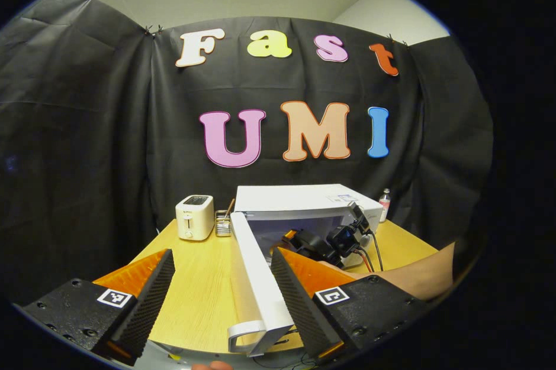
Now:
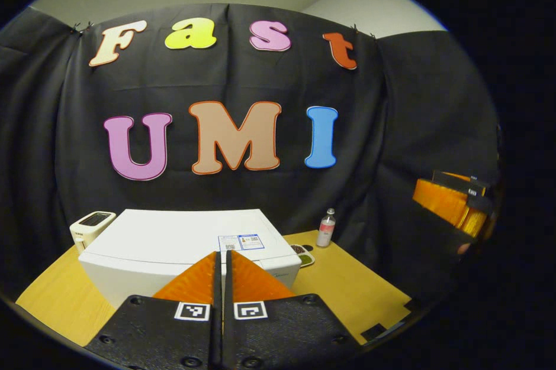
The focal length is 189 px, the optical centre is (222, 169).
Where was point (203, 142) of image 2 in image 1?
[292, 134]
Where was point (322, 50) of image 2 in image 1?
[371, 60]
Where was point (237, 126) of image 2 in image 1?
[318, 122]
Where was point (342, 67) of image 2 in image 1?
[387, 74]
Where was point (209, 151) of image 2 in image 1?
[297, 141]
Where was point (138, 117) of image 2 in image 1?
[234, 113]
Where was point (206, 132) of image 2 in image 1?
[295, 125]
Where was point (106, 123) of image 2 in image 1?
[202, 117]
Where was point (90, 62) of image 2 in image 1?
[177, 63]
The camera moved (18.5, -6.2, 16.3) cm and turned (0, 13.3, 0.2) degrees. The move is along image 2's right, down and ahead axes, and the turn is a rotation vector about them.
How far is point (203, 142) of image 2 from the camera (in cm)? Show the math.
Match in image 1: (292, 134)
Lens distortion: too large to triangulate
Depth by eye: about 65.0 cm
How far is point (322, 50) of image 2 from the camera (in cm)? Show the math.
Match in image 1: (371, 60)
Lens distortion: too large to triangulate
Depth by eye: about 62.0 cm
